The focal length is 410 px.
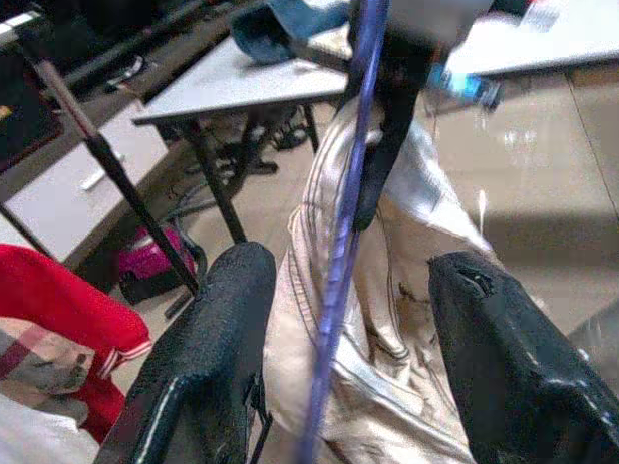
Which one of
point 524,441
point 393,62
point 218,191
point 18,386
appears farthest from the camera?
point 218,191

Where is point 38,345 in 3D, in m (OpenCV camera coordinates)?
(-0.266, 0.111, 0.398)

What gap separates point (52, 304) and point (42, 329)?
0.026 metres

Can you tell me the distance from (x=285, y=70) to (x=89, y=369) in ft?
1.784

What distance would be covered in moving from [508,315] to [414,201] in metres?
0.209

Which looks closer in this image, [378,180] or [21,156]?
[378,180]

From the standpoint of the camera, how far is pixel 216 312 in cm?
6.9

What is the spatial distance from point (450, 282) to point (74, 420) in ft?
1.710

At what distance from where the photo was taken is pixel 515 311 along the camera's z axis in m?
0.069

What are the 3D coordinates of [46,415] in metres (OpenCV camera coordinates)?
(-0.278, 0.194, 0.429)

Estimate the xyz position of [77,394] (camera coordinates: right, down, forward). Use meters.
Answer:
(-0.270, 0.189, 0.471)

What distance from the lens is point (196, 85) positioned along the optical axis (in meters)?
0.755

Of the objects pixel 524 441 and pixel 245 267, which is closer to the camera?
pixel 524 441

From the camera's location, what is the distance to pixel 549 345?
0.203 ft

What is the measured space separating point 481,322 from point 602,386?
0.76 inches

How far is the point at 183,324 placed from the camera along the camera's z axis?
0.069m

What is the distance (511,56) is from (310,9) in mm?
430

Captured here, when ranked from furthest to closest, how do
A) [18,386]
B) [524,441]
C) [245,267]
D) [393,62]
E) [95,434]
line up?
[95,434]
[18,386]
[393,62]
[245,267]
[524,441]

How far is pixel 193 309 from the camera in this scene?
7.2cm

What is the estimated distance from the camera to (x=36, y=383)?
0.401 meters

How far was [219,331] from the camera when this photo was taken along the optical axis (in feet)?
0.213

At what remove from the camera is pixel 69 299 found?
423 mm

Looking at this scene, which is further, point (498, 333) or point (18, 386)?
point (18, 386)
